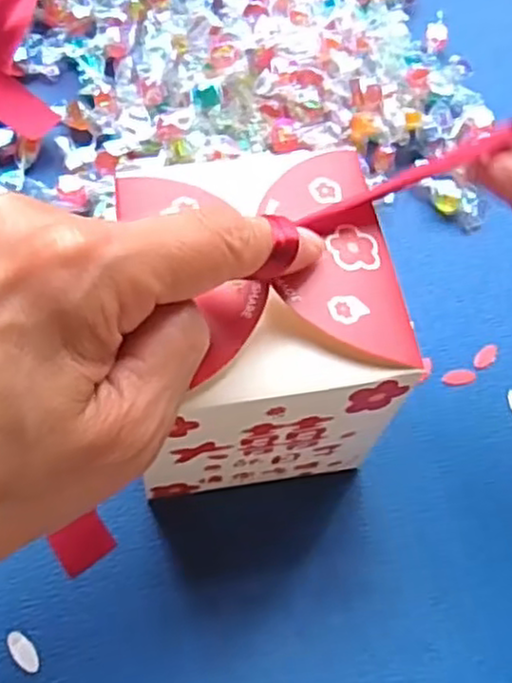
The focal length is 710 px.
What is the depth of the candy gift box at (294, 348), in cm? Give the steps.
Edge pixels: (250, 155), (290, 479)
Physical size ≈ 10.7 cm
Size in the image = √((290 - 250)² + (479 - 155)²) = 326 px
Depth = focal length × physical size / size in the image = 710 × 10.7 / 326 = 23.3 cm
